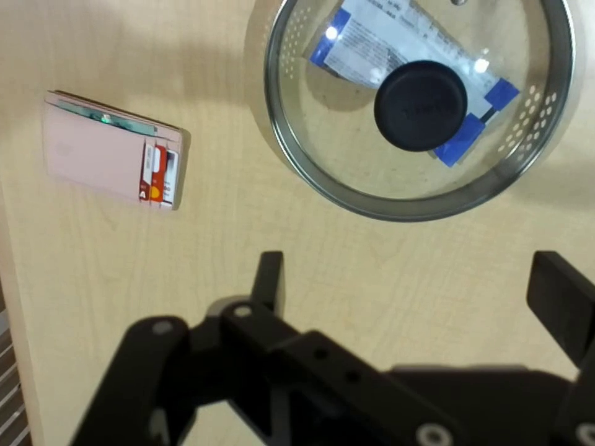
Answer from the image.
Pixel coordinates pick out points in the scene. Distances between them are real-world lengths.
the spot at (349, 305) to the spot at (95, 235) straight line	25cm
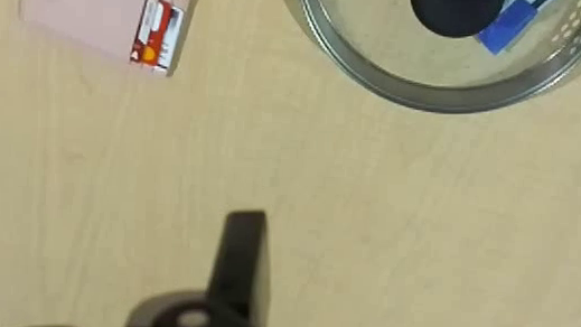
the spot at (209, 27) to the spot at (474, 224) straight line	25cm
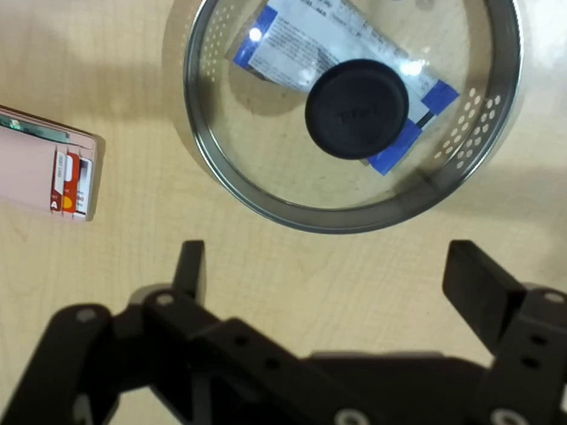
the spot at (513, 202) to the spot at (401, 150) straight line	10cm
